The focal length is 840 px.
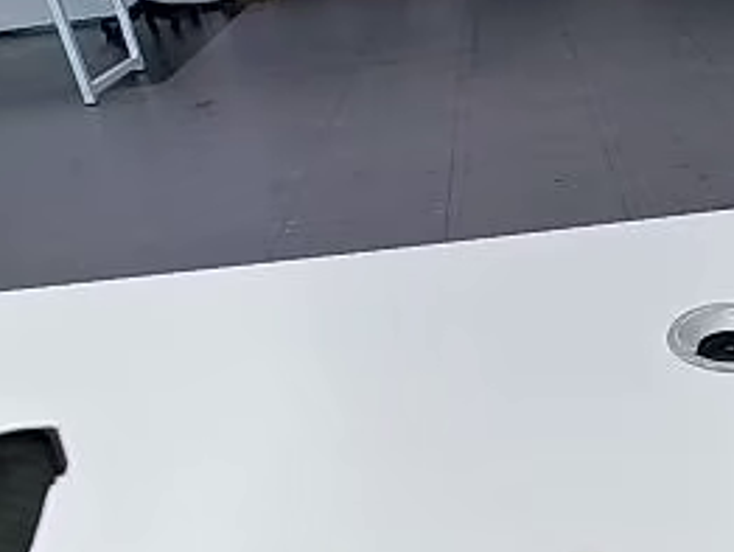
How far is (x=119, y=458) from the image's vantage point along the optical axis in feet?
1.46

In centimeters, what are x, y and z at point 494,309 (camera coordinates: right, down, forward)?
(7.2, 1.8, 48.5)

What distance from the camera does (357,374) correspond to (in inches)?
18.09

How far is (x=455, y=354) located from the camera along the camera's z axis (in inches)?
17.88

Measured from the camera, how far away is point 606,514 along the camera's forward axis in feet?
1.07

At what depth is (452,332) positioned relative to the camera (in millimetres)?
474

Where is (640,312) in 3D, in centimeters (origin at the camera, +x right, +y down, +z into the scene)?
(14.8, 1.7, 45.0)

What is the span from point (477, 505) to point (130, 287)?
1.102ft

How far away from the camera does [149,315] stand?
0.57 meters

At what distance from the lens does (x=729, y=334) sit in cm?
41.4

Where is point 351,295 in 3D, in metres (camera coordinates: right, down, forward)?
(-0.009, 0.012, 0.535)

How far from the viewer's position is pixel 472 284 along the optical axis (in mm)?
516

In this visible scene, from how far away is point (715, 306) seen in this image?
1.442 feet

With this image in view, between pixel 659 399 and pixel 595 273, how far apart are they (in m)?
0.13

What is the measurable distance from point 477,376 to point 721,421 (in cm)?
12.7
